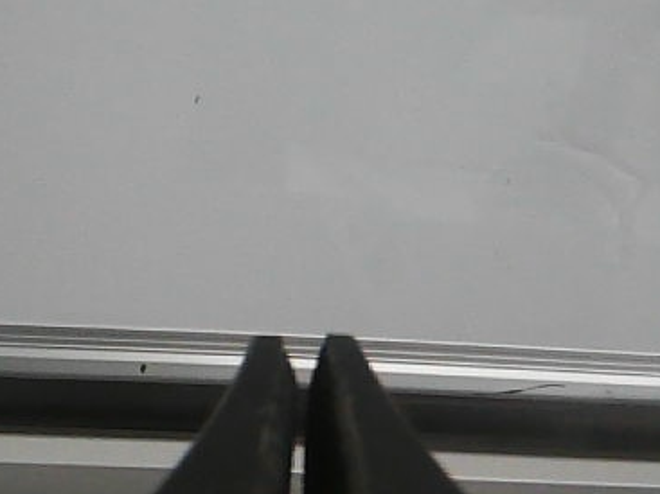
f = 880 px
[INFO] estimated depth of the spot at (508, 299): 12.2 inches
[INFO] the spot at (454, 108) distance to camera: 10.8 inches
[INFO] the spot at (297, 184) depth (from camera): 11.1 inches
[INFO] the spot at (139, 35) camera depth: 10.1 inches
